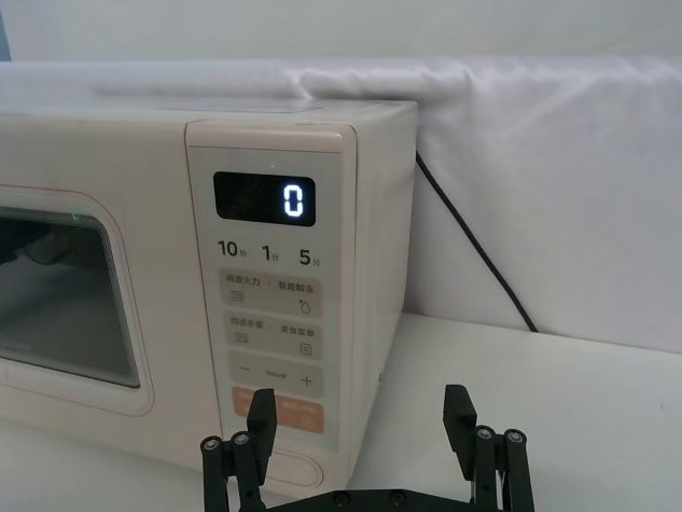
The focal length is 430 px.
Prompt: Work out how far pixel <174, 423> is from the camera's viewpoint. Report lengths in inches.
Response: Estimated at 11.3 inches.

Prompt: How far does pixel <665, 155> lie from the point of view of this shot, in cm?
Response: 39.0 centimetres from the camera.

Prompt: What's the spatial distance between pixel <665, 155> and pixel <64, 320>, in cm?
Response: Around 52.0 centimetres.

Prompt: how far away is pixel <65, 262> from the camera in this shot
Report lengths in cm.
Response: Estimated at 26.7 centimetres.

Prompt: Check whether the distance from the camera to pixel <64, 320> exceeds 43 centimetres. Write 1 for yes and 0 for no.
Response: 0

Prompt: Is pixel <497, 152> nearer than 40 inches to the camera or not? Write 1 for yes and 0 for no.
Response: 1

